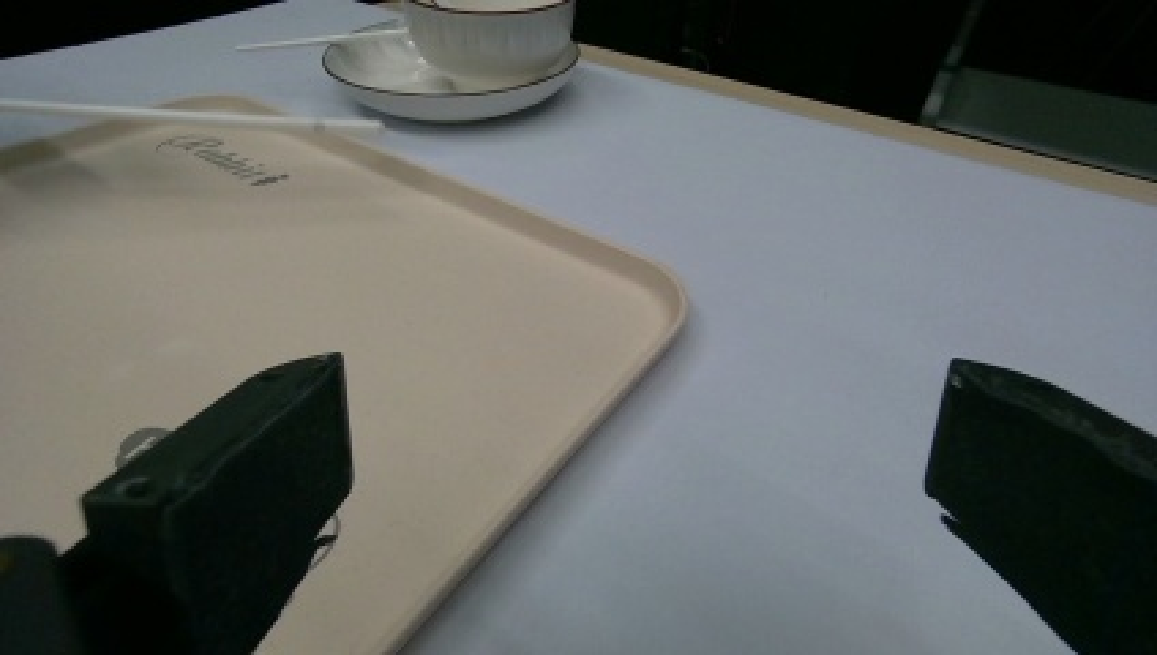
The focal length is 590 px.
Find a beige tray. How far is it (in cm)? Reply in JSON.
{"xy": [219, 252], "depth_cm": 28.1}
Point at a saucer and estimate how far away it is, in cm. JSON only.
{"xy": [380, 69], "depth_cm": 42.8}
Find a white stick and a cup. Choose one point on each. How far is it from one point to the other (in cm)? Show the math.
White stick: at (219, 118), depth ≈ 33.3 cm
Cup: at (492, 42), depth ≈ 36.0 cm
Gap across the image ≈ 16.1 cm
Depth gap = 36.0 − 33.3 = 2.7 cm
Distance = √(gap across the image² + depth gap²) = √(16.1² + 2.7²) = 16.3 cm
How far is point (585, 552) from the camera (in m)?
0.175
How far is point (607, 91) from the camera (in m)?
0.432
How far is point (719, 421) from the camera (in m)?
0.211
